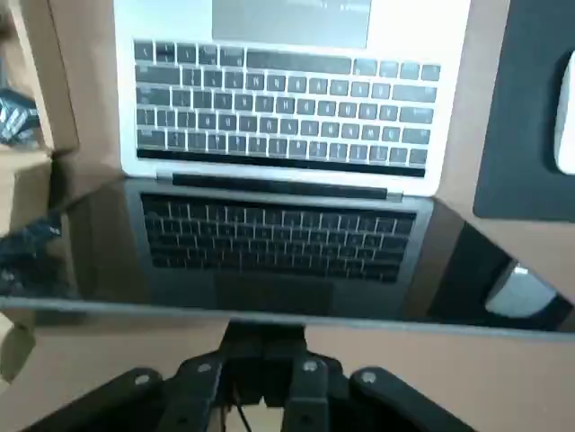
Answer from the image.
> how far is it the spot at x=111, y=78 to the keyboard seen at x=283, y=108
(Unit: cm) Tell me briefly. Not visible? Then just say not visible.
It comes to 16.0 cm.
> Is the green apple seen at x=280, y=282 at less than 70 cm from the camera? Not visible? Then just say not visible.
not visible
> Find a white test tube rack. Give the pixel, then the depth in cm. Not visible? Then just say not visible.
not visible
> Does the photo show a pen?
no
